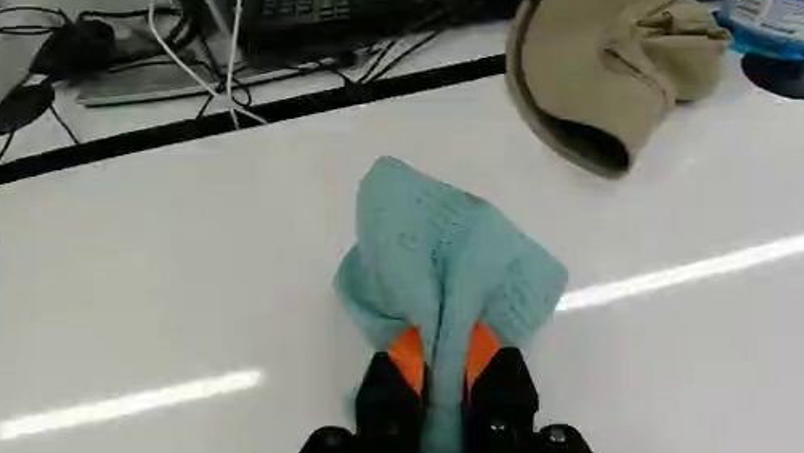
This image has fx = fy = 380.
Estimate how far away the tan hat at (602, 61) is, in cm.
39.4
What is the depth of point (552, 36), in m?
0.408
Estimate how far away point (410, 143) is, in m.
0.365
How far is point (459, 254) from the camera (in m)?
0.158
